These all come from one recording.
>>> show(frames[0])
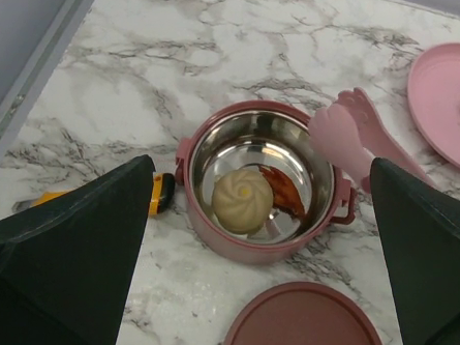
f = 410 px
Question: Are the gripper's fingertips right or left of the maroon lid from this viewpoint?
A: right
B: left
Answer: B

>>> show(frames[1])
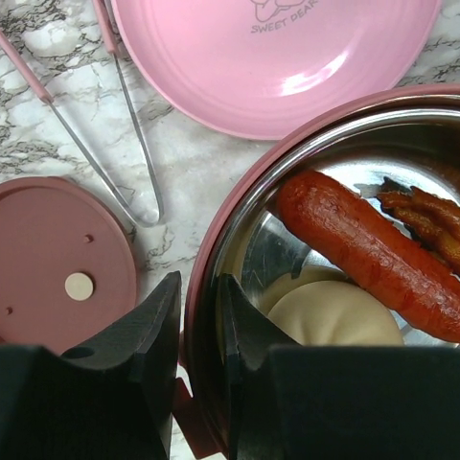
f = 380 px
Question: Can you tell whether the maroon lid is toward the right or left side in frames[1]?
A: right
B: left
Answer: B

